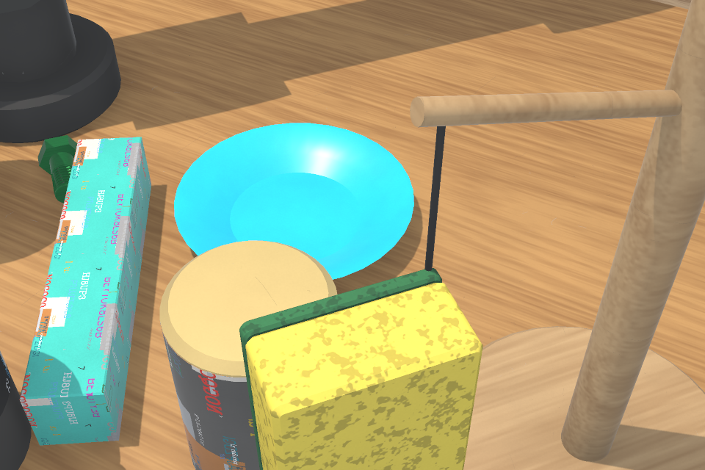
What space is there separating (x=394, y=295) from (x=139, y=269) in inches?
10.85

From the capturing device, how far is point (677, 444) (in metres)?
0.43

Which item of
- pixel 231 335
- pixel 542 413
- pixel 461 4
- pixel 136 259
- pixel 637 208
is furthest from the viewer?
pixel 461 4

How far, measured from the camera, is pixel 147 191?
569 mm

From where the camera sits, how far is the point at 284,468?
0.921ft

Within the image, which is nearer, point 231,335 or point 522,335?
point 231,335

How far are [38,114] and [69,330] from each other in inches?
8.25

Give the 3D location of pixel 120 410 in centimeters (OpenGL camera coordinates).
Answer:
(-11.7, -8.9, -45.4)

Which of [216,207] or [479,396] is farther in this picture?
[216,207]

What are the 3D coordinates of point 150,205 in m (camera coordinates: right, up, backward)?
(-0.128, 0.018, -0.571)

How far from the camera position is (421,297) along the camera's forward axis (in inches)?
11.37

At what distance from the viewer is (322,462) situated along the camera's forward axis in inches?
11.26

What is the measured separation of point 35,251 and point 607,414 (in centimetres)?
34.4

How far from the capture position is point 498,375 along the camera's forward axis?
18.13 inches

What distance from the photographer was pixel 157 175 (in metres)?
0.59

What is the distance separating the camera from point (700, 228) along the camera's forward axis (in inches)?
21.96

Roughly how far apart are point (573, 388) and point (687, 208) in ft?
0.56
